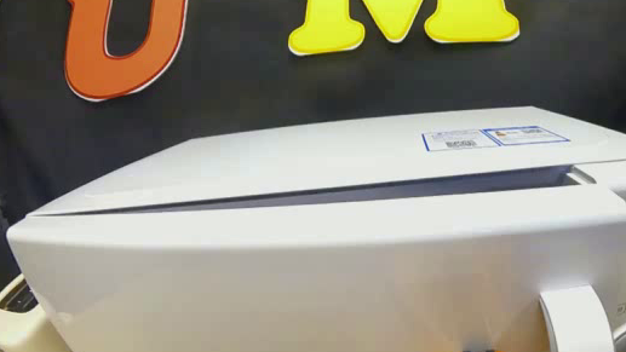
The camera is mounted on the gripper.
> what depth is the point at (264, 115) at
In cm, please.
~57.4 centimetres
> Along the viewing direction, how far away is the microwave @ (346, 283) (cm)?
~12.8 centimetres
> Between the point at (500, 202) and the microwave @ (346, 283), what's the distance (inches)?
~2.5 inches
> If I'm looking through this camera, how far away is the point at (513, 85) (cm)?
~50.3 centimetres
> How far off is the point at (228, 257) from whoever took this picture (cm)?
~13.6 centimetres
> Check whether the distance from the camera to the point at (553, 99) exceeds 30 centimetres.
yep
